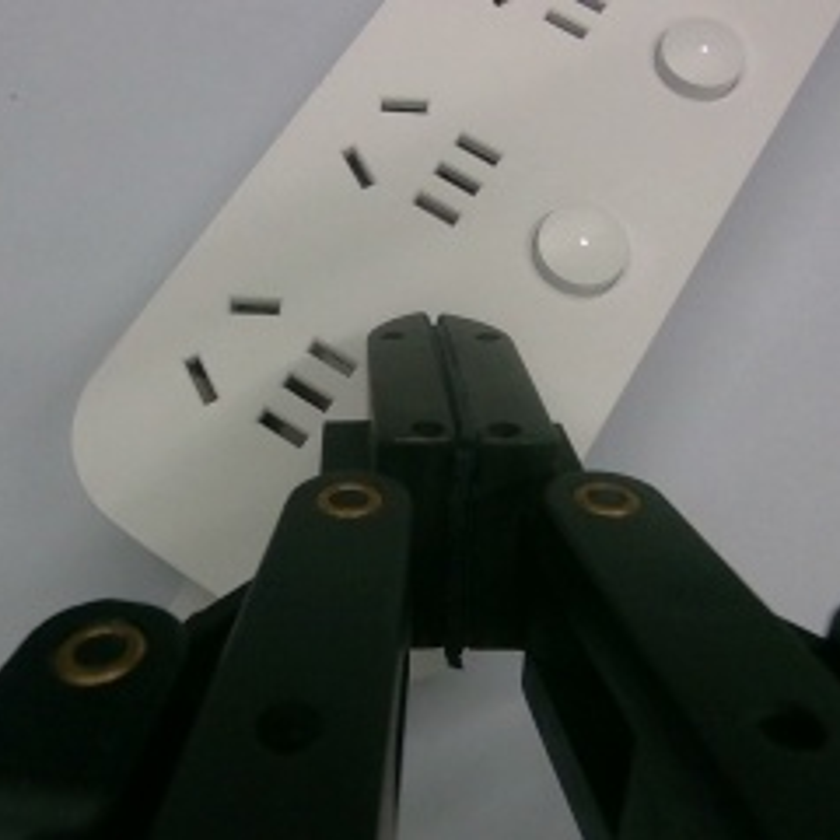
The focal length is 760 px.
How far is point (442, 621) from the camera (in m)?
0.088
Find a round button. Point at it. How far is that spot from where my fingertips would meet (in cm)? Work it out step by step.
Where the fingertips would meet: at (415, 387), depth ~ 10.8 cm
Round button: at (698, 54), depth ~ 13.3 cm
Ahead = object depth - fingertip depth = 13.3 - 10.8 = 2.5 cm
Right of the fingertips ~ 5.1 cm
Down from the fingertips ~ -6.0 cm
Distance = sqrt(ahead**2 + right**2 + down**2) = sqrt(2.5**2 + 5.1**2 + (-6.0)**2) = 8.3 cm
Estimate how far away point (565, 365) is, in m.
0.120
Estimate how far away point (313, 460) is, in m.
0.115
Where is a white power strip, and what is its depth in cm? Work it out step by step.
Location: (502, 169)
Edges: (295, 117), (628, 379)
Size in pixels = sqrt((628 - 295)**2 + (379 - 117)**2) = 424 px
Real size ~ 7.1 cm
Distance = focal length * real size / size in pixels = 760 * 7.1 / 424 = 12.7 cm
